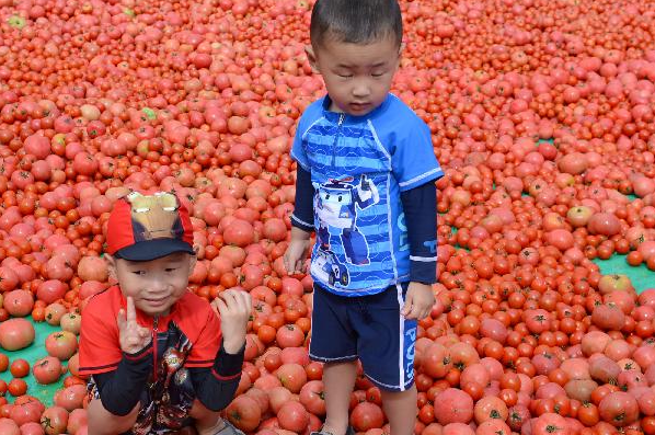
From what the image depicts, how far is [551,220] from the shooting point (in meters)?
5.52

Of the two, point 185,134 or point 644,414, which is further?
point 185,134

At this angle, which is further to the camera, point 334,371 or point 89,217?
point 89,217

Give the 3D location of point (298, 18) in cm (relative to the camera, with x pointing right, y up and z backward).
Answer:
(-41, 274, -882)

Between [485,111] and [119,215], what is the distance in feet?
17.8

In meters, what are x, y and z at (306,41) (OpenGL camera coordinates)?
(-0.28, 2.29, -8.34)

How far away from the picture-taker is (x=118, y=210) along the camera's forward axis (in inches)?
104

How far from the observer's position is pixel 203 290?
4.81m

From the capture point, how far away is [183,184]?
19.3 feet

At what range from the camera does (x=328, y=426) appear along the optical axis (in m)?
3.57

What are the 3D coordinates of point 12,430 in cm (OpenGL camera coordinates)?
(-179, -121, -345)

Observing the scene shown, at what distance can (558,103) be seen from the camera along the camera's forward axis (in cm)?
725

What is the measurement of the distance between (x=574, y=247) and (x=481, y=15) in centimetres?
477

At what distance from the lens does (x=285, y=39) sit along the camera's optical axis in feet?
27.5

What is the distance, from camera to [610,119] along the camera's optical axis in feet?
22.7

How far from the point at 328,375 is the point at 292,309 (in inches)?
43.5

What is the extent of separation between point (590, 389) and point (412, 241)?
1869mm

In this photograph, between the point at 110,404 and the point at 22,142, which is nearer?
the point at 110,404

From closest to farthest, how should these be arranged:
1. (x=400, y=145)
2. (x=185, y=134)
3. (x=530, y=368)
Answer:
(x=400, y=145) < (x=530, y=368) < (x=185, y=134)

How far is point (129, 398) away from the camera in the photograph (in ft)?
8.82

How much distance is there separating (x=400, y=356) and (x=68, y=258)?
298 cm

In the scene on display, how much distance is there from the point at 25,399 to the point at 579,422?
3.37 metres

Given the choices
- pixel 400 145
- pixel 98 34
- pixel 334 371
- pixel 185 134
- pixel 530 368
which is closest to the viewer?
pixel 400 145
